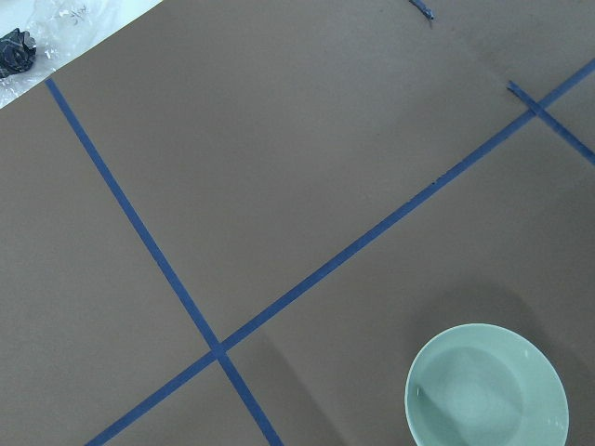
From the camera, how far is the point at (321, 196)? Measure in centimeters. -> Maybe 44.0 cm.
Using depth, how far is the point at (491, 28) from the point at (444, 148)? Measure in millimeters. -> Straight line: 159 mm.
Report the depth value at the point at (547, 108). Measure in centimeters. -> Looks like 44.3 cm.
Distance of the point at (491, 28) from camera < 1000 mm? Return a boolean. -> True
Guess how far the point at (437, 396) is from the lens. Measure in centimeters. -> Roughly 37.1 cm.
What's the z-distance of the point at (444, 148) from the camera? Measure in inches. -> I'd say 17.4 in.
